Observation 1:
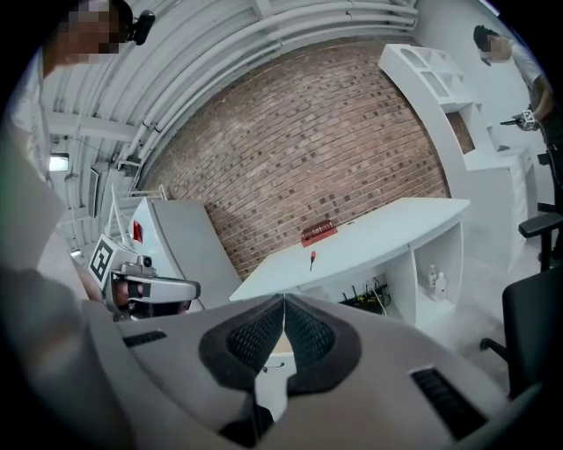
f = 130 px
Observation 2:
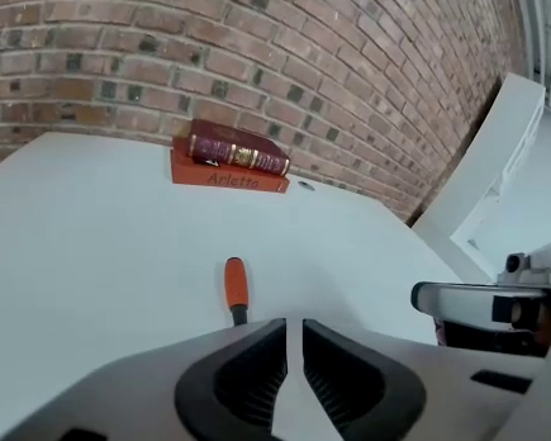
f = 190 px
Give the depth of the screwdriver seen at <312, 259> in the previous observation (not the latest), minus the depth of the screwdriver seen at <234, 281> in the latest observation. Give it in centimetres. 43.3
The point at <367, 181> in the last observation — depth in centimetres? 80.3
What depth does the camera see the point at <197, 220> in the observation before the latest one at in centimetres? 104.5
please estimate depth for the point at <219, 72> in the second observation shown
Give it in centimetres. 39.6
